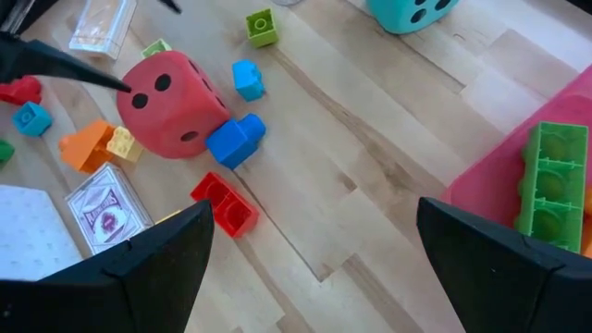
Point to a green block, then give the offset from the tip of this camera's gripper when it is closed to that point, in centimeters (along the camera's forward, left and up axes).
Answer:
(555, 185), offset (12.3, -19.3, 0.3)

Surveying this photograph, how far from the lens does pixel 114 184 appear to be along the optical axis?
0.338 meters

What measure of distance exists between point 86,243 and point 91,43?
0.261 metres

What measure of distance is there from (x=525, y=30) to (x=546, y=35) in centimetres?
1.8

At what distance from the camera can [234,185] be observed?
1.065ft

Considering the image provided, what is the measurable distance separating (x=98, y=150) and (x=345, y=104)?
0.944 feet

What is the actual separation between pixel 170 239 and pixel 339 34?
1.054ft

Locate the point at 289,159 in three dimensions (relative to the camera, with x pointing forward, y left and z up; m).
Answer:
(0.317, 0.006, 0.006)

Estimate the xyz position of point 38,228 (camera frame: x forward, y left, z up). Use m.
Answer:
(0.325, 0.279, -0.070)

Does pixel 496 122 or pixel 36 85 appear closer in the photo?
pixel 496 122

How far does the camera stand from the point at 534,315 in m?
0.062

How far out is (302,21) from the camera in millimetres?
353

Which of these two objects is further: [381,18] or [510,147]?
[381,18]

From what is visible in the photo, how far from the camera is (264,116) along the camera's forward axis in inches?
13.22

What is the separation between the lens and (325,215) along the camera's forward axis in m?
0.295

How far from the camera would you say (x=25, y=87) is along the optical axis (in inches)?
15.86

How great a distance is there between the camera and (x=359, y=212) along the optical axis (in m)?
0.289

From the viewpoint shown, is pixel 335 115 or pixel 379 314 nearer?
pixel 379 314
